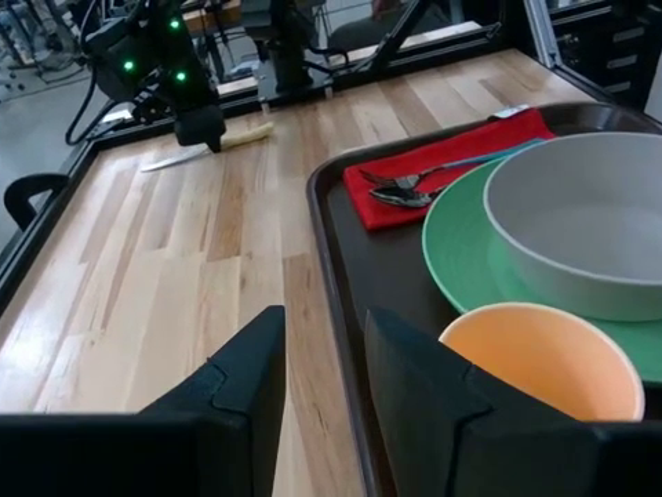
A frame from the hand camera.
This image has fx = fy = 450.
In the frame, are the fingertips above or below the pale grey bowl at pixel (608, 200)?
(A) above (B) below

B

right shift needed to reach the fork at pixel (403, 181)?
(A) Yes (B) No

A

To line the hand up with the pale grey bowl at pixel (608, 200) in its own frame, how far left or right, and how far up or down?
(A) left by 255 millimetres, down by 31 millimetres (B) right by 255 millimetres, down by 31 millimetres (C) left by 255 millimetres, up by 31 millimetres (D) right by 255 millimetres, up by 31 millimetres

B

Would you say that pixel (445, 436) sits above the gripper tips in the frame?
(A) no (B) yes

A

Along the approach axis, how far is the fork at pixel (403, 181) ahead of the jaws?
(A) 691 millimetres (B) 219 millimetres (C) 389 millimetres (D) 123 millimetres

C

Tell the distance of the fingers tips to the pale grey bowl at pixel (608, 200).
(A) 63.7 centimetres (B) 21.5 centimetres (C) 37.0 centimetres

C

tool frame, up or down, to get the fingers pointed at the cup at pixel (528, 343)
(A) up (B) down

B

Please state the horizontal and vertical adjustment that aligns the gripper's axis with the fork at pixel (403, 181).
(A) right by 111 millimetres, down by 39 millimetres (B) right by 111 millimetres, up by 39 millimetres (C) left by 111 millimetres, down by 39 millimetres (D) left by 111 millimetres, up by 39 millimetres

A

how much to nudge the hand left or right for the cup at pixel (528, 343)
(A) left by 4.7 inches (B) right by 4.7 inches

B

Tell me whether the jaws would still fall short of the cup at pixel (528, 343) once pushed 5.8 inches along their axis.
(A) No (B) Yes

A

